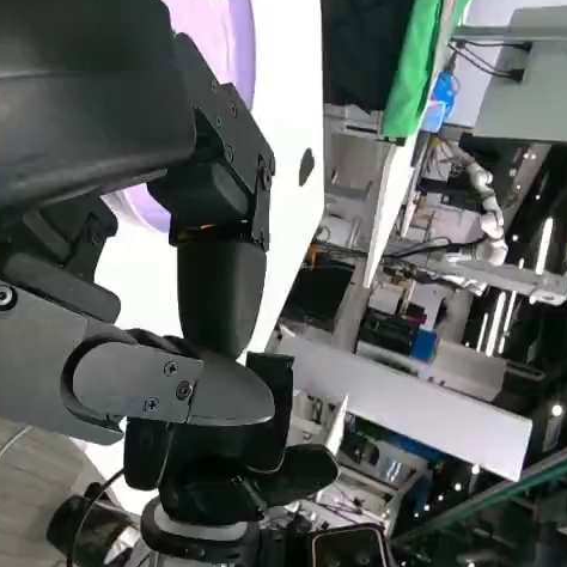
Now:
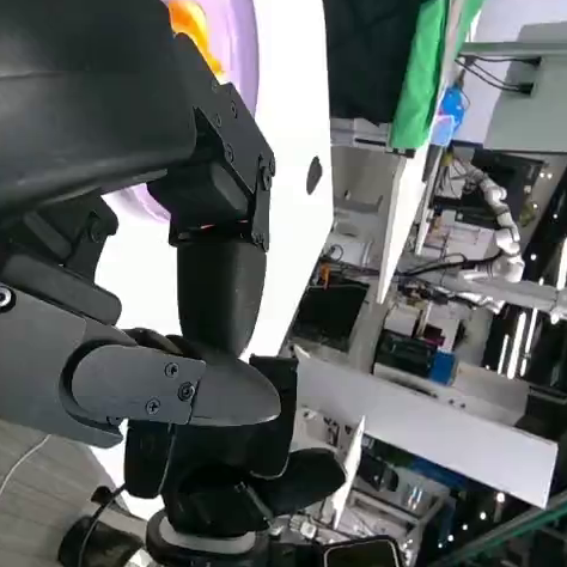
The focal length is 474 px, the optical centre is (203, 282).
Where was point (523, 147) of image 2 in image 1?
[513, 136]
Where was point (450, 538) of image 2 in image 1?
[426, 508]
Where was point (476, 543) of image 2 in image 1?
[451, 513]
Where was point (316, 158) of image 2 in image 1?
[308, 150]
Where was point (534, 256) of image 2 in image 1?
[515, 237]
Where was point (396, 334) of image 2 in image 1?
[380, 312]
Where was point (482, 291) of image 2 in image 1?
[465, 274]
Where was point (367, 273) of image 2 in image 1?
[353, 254]
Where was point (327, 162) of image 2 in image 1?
[319, 154]
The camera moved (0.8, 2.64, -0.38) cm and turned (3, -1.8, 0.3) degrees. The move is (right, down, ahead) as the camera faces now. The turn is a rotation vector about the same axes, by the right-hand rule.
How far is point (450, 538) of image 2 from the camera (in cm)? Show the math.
In image 1: (426, 508)
Lens distortion: too large to triangulate
Depth ≈ 397.4 cm
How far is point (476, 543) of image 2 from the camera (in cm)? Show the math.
In image 1: (451, 513)
Lens distortion: too large to triangulate
Depth ≈ 376.0 cm
